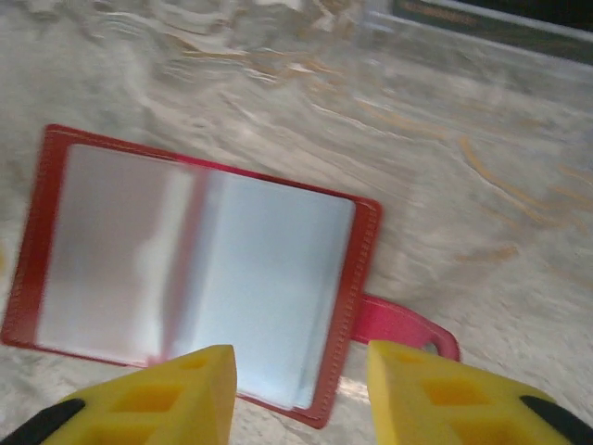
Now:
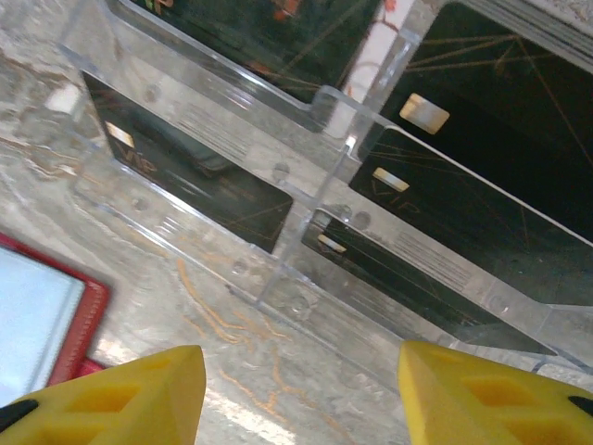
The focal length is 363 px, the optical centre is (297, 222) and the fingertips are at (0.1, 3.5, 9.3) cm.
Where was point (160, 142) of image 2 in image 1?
out of view
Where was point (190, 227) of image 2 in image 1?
[468, 96]
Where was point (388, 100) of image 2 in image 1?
out of view
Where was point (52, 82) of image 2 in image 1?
out of view
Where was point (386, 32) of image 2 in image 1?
out of view
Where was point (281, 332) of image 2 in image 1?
out of view
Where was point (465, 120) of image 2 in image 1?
out of view
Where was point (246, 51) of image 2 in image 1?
out of view
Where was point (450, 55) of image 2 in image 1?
out of view
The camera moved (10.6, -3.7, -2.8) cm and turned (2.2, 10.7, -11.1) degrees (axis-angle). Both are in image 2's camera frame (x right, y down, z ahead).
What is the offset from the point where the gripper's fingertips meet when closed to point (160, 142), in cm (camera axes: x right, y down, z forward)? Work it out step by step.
Same point in image 1: out of view, so can't triangulate
Estimated depth ≈ 13.1 cm
Right of the camera = (x − centre x) × depth ÷ focal length = (160 − 297) × 13.1 ÷ 363 = -4.9 cm
Down from the camera = (y − centre y) × depth ÷ focal length = (142 − 222) × 13.1 ÷ 363 = -2.9 cm
Offset = (right, down, depth) − fingertips = (-4.9, -2.9, 13.1) − (0.1, 3.5, 9.3) = (-5.0, -6.4, 3.8) cm
Would closing now pinch that exact spot? no
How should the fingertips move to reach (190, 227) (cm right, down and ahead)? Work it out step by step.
Same point in image 1: (468, 96)
Lens distortion: small
With the camera's turn undone = (468, 96) rotated by (-2.2, -10.7, 11.1) degrees = (408, 146)
Shift in x = 408 − 190 = 218 px
Pixels from centre = 408 − 297 = 111 px
Depth = (focal length × move right − pixels from centre × move ahead) ÷ shift = (363 × 10.6 − 111 × (-2.8)) ÷ 218 = (3847.8 − (-310.8)) ÷ 218 = 4158.6 ÷ 218 = 19.1 cm
Right of the camera = (x − centre x) × depth ÷ focal length = (190 − 297) × 19.1 ÷ 363 = -5.6 cm
Down from the camera = (y − centre y) × depth ÷ focal length = (227 − 222) × 19.1 ÷ 363 = 0.3 cm
Offset = (right, down, depth) − fingertips = (-5.6, 0.3, 19.1) − (0.1, 3.5, 9.3) = (-5.7, -3.2, 9.8) cm
Would closing now pinch that exact spot? no
